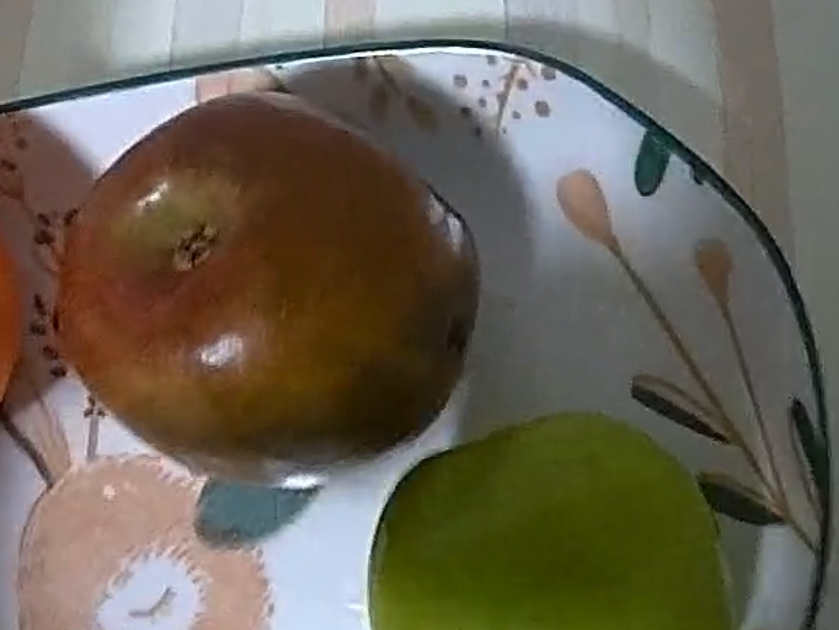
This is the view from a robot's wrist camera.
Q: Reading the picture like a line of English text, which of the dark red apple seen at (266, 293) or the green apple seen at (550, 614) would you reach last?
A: The green apple.
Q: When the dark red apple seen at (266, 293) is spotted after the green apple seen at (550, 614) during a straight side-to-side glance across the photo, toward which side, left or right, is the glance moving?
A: Left.
